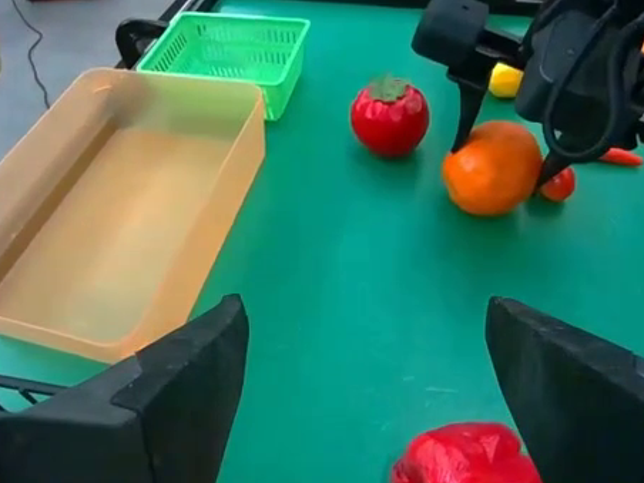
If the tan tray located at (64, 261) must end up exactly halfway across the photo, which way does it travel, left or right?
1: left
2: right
2
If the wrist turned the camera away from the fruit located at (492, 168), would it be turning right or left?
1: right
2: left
2
